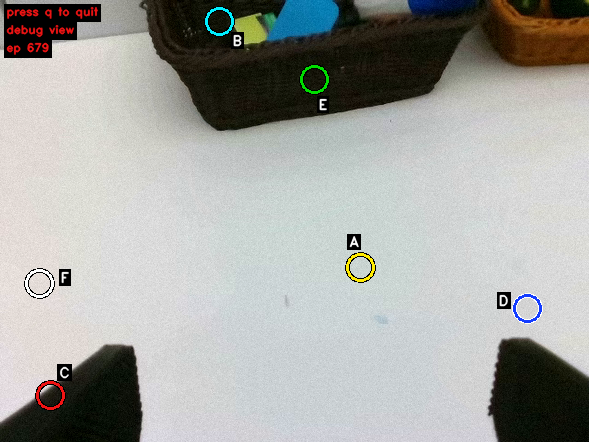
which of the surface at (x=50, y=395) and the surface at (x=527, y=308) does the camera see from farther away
Comparing the surface at (x=527, y=308) and the surface at (x=50, y=395), the more distant object is the surface at (x=527, y=308).
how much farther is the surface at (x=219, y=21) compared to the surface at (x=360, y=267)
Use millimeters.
The camera's distance to the surface at (x=219, y=21) is greater than its distance to the surface at (x=360, y=267) by 158 mm.
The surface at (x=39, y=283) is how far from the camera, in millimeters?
The depth of the surface at (x=39, y=283) is 424 mm.
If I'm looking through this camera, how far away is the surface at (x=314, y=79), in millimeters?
The image puts the surface at (x=314, y=79) at a depth of 493 mm.
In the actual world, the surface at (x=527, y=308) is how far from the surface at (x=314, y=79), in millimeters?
The vector from the surface at (x=527, y=308) to the surface at (x=314, y=79) has a length of 257 mm.
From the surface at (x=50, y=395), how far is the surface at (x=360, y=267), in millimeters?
The surface at (x=50, y=395) and the surface at (x=360, y=267) are 349 mm apart.
